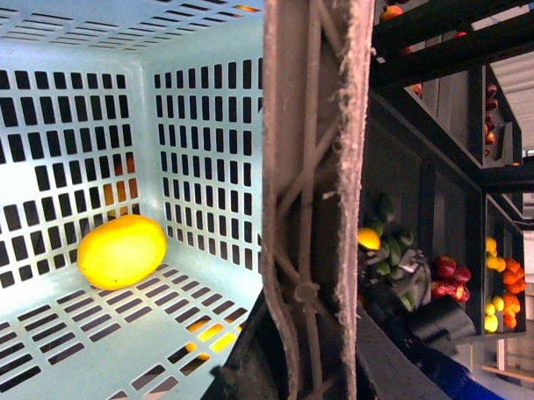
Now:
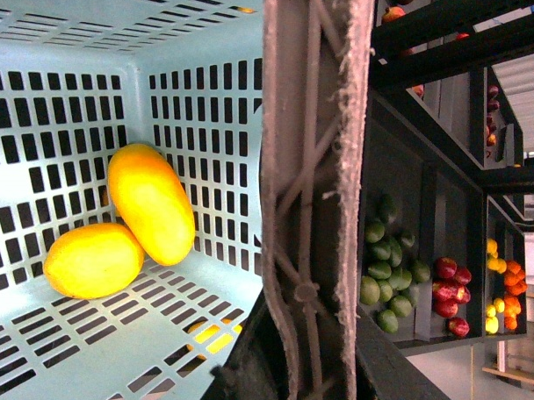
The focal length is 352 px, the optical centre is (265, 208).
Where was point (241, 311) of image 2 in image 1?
[245, 310]
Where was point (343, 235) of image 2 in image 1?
moved
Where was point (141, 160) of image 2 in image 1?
moved
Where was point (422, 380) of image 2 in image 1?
on the gripper
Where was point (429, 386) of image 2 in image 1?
on the gripper
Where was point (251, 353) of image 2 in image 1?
on the gripper
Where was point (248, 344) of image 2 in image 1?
on the gripper
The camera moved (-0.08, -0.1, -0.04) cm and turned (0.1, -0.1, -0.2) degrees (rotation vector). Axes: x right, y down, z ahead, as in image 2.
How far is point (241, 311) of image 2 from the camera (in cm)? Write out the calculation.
Match in image 1: (245, 310)
Lens distortion: small
Without the rotation = (245, 310) rotated by (-0.1, 0.1, 0.2) degrees = (245, 311)
Parallax in x = 245 - 241 = 4 px, too small to triangulate
Depth by eye ≈ 29.0 cm
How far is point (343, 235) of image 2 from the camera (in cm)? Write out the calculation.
Match in image 1: it moved, so can't triangulate
Depth by eye ≈ 6.8 cm
